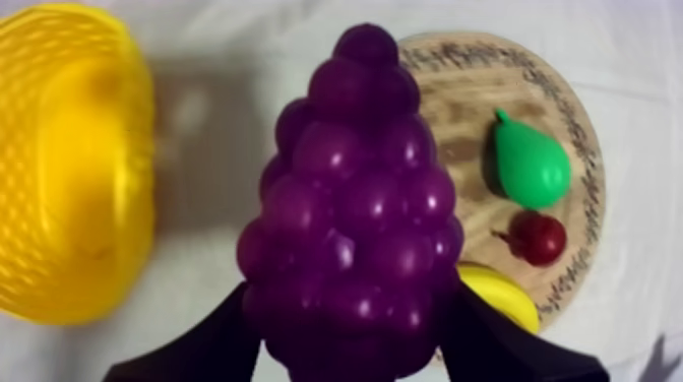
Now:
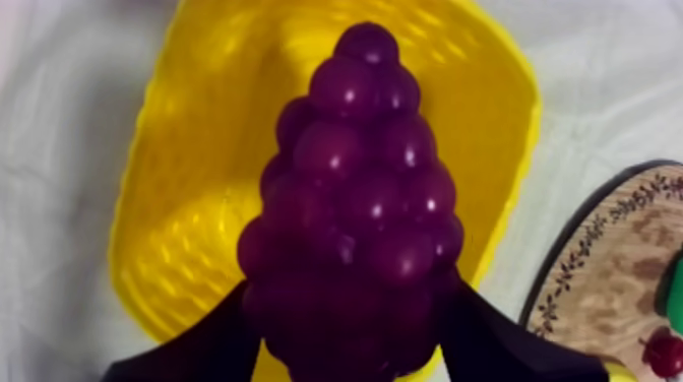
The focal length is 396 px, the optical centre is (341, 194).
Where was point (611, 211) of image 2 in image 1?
hidden
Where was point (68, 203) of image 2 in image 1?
out of view
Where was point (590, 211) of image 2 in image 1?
hidden
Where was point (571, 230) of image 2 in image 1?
hidden
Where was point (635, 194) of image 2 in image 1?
hidden
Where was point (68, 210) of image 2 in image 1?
out of view
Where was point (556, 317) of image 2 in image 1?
hidden
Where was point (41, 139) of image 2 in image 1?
out of view
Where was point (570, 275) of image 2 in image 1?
hidden
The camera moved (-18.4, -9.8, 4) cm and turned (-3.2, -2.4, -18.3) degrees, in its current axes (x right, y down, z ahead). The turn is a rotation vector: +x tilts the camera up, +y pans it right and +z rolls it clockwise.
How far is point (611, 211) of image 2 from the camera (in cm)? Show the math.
In image 1: hidden, so can't triangulate
Estimated depth ≈ 29.2 cm
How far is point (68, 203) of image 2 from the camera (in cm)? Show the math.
In image 1: out of view, so can't triangulate
Estimated depth ≈ 29.3 cm
